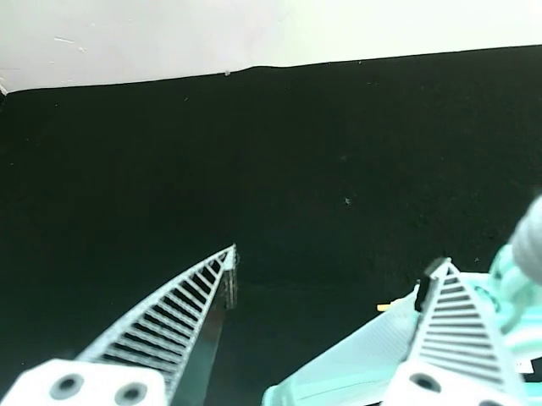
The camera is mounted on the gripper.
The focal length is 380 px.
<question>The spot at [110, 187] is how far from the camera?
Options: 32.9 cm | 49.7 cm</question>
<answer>49.7 cm</answer>
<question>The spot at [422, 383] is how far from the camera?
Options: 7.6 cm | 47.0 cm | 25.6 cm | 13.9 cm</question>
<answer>7.6 cm</answer>
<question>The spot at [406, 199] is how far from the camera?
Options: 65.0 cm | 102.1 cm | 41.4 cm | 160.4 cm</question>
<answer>41.4 cm</answer>
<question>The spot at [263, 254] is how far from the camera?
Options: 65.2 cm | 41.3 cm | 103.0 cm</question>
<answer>41.3 cm</answer>
